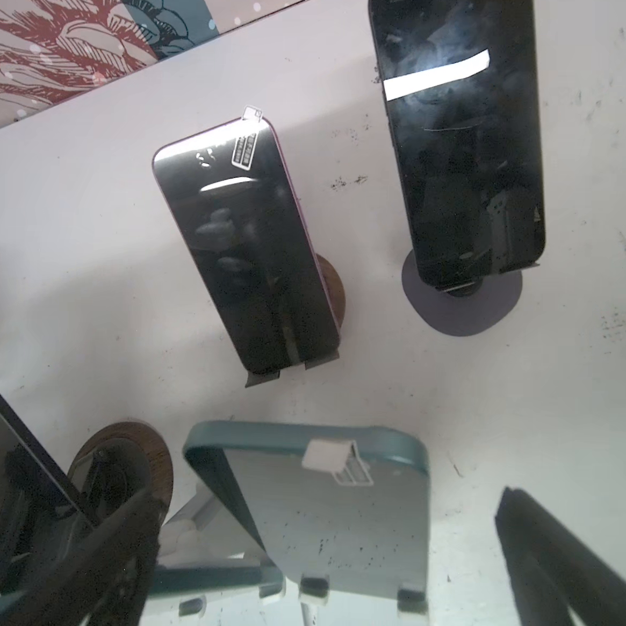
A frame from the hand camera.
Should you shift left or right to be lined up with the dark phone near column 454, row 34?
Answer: My answer: right.
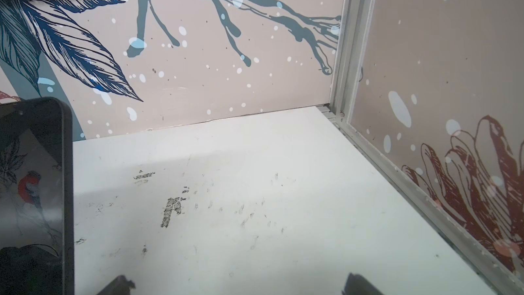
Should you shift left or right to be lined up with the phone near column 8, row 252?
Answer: My answer: left.
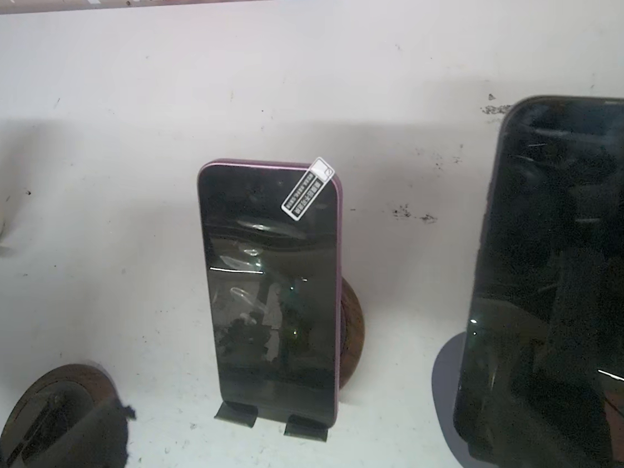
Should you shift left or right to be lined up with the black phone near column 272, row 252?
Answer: My answer: left.
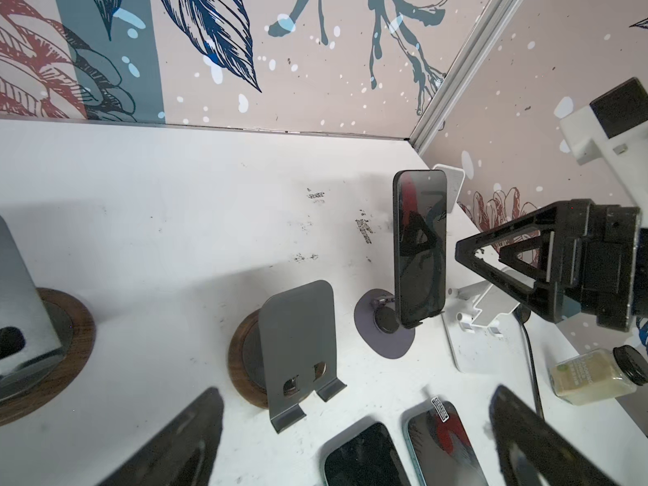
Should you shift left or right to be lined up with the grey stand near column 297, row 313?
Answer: My answer: left.
